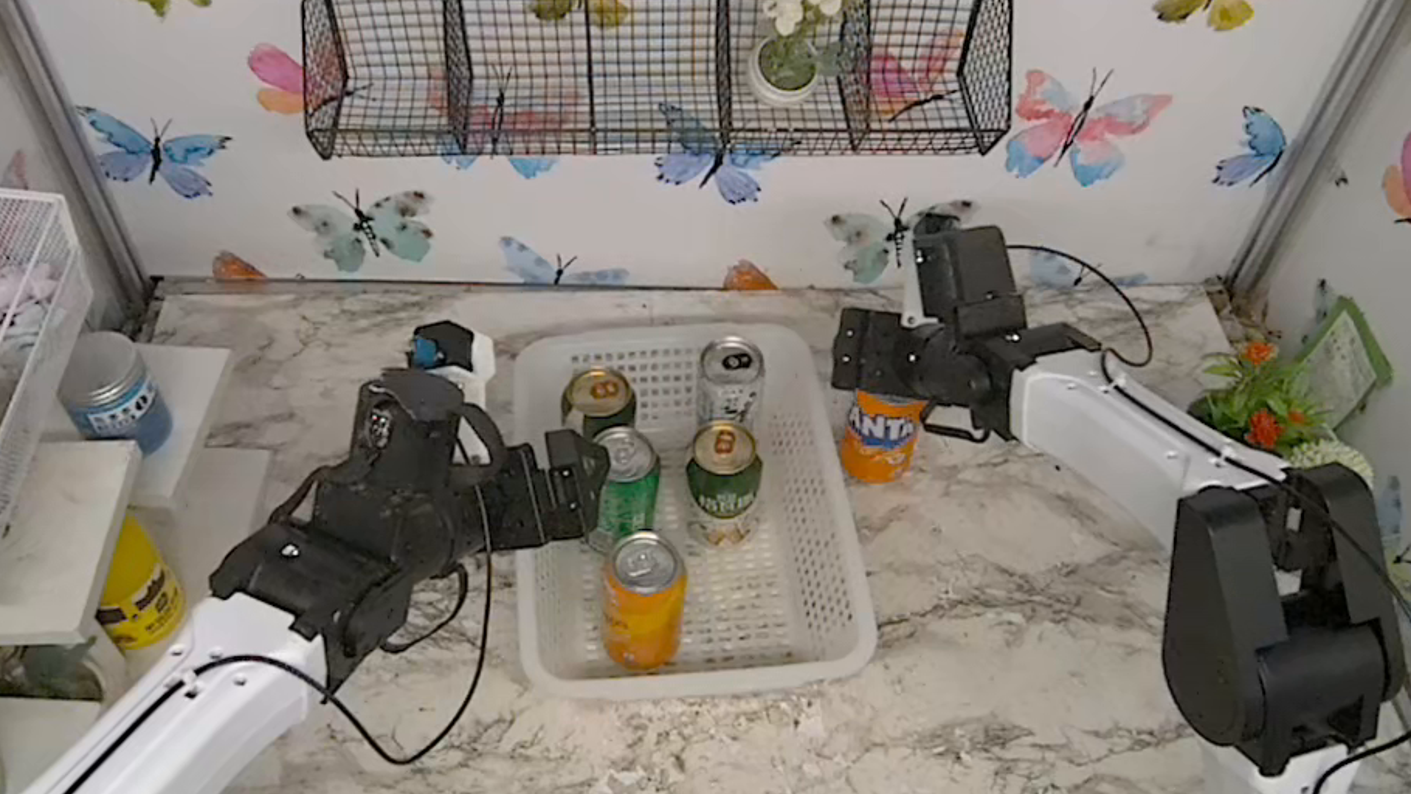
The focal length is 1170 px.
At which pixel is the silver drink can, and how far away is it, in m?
(731, 368), 0.975 m
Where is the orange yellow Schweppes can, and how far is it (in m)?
(645, 576), 0.886 m
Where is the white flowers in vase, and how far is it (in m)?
(785, 65), 0.976 m
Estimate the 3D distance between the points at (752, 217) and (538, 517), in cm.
55.7
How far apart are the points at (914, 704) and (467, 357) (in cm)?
47.6
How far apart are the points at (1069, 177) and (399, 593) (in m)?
0.841
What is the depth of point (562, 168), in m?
1.158
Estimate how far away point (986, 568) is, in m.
1.021
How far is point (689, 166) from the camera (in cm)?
115.3
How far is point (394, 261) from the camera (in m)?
1.242
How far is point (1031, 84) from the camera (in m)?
1.087
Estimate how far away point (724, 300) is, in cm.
123.4
